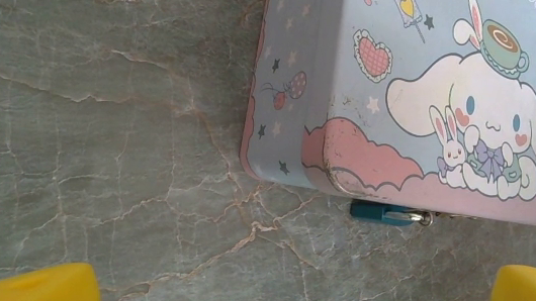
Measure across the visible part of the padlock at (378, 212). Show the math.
Physical size ≈ 4.6 cm
Opposite edges: (350, 208), (432, 221)
Size in the image = √((432 - 350)² + (221 - 208)²) = 83 px
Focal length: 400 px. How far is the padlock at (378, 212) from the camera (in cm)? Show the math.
Depth = focal length × physical size / size in the image = 400 × 4.6 / 83 = 22.2 cm
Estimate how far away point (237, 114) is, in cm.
19.5
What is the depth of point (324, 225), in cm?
21.8
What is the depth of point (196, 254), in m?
0.18
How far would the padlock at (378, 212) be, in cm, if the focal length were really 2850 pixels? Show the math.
Depth = focal length × physical size / size in the image = 2850 × 4.6 / 83 = 158.0 cm
